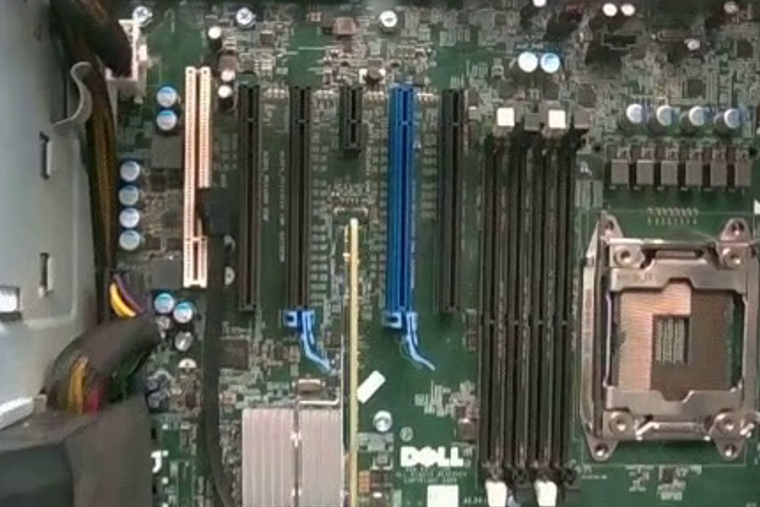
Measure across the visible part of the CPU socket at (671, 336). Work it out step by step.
True size ≈ 8.4 cm
Opposite edges: (671, 241), (671, 440)
Size in pixels = 440 - 241 = 199 px
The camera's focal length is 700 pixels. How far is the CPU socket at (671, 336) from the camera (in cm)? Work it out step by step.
Depth = focal length · true size / size in pixels = 700 · 8.4 / 199 = 29.5 cm
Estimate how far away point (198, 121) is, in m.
0.273
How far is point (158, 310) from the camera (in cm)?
28.0
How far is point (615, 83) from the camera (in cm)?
29.1
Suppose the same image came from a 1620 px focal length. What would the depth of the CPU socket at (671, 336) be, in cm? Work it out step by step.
Depth = focal length · true size / size in pixels = 1620 · 8.4 / 199 = 68.4 cm
